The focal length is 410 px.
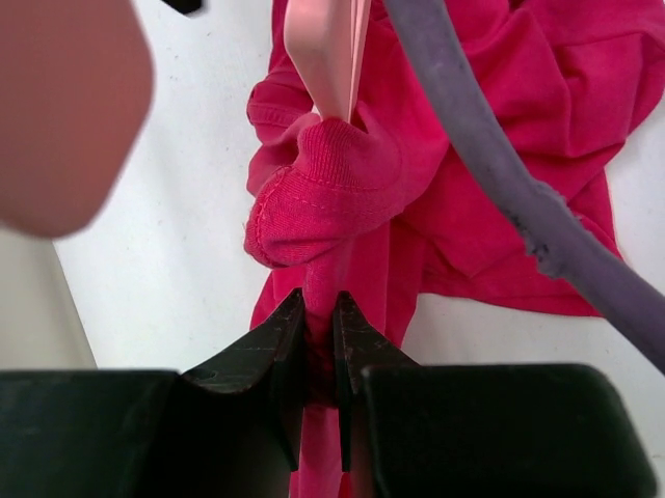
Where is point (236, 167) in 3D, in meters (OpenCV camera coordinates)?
(-0.090, -0.079, 0.367)

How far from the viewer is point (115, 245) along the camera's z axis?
0.472 meters

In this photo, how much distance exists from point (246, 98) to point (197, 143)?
0.235 feet

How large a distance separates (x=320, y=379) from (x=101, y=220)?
17.94 inches

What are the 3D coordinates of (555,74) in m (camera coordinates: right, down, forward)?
(0.113, -0.093, 0.207)

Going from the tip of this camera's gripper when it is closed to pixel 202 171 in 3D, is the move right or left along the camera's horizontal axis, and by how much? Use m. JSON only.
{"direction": "left", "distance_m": 0.122}

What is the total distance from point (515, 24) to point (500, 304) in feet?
0.551

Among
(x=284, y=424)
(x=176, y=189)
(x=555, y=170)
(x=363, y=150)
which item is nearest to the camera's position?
(x=284, y=424)

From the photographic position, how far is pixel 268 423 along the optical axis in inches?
2.68

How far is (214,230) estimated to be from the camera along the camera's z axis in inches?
15.50

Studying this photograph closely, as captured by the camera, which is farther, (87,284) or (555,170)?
(87,284)

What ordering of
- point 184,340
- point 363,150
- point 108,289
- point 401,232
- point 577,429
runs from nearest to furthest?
point 577,429 → point 363,150 → point 401,232 → point 184,340 → point 108,289

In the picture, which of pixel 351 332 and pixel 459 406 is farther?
pixel 351 332

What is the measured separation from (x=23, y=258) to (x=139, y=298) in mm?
197

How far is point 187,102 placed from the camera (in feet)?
1.253

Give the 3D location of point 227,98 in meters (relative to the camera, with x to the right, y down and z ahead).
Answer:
(-0.096, -0.139, 0.359)

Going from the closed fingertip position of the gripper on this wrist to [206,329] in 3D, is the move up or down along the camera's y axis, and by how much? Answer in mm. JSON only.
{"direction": "down", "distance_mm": 62}

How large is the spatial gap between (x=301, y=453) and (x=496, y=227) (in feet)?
0.616

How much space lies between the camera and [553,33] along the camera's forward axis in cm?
22.1

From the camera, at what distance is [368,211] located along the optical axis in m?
0.127

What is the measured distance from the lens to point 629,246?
237mm

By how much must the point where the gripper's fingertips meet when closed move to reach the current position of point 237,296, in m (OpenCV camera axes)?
(-0.089, 0.024, 0.244)

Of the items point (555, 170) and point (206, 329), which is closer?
point (555, 170)

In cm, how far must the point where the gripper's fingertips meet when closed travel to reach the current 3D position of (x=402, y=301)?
16.0

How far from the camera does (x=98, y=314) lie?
0.514 meters

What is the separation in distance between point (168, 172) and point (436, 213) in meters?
0.282

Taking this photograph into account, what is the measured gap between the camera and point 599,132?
0.211 m
